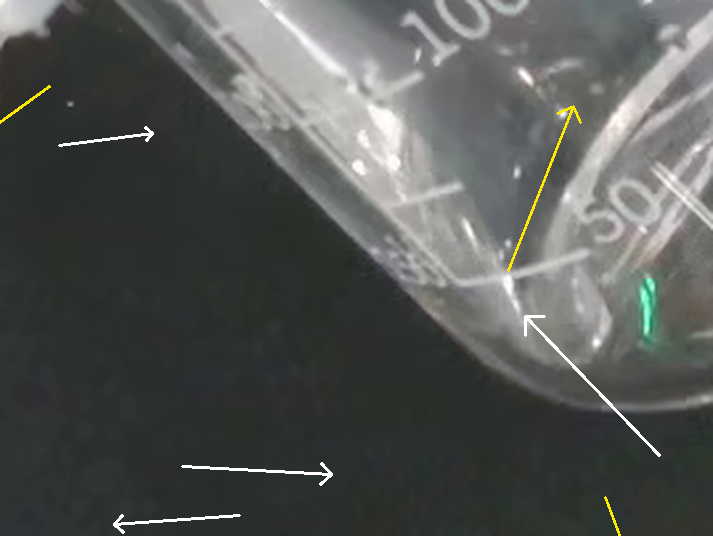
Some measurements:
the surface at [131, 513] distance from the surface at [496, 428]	5.9 cm
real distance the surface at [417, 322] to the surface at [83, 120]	6.2 cm
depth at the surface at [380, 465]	25.6 cm
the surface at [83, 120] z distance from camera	24.9 cm
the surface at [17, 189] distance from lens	24.7 cm
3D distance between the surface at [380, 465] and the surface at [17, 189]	7.1 cm
